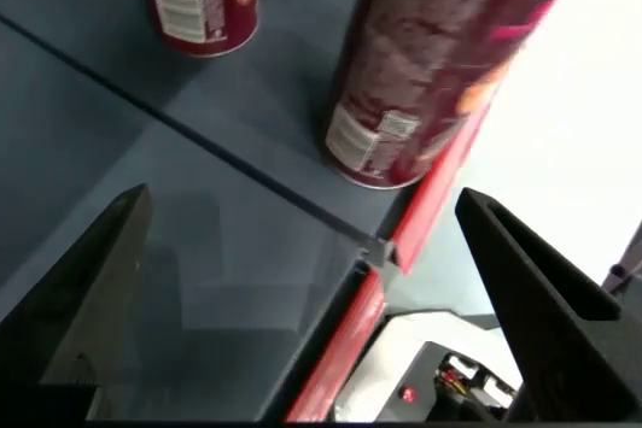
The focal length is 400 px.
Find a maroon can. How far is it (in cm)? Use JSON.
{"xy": [431, 42], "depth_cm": 12.5}
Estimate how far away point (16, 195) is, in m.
0.20
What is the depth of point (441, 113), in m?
0.16
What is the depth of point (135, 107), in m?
0.23
